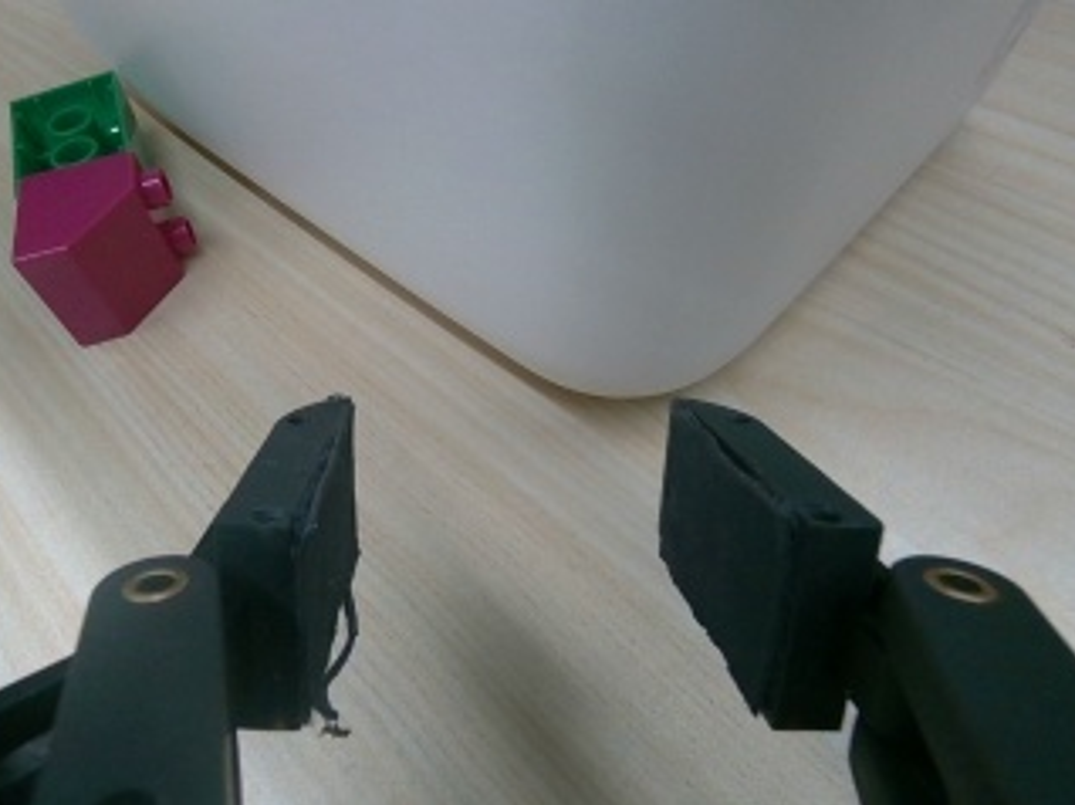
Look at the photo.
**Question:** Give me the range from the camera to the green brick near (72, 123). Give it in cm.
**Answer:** Close to 21.4 centimetres.

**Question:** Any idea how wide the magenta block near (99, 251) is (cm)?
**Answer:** Around 3.3 centimetres, I'd say.

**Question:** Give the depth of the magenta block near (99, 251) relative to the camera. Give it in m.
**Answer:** I'd say 0.174 metres.

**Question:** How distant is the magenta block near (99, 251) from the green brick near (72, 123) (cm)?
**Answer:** roughly 6.7 centimetres

